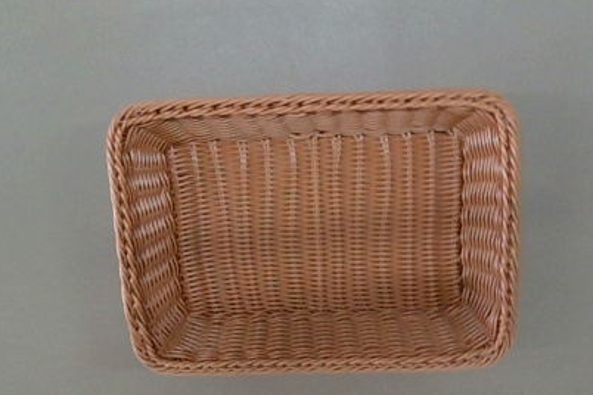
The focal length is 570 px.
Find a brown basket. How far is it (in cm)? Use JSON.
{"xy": [300, 232], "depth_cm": 54.5}
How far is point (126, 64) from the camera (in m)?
0.53
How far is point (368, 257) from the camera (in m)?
0.55
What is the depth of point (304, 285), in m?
0.56
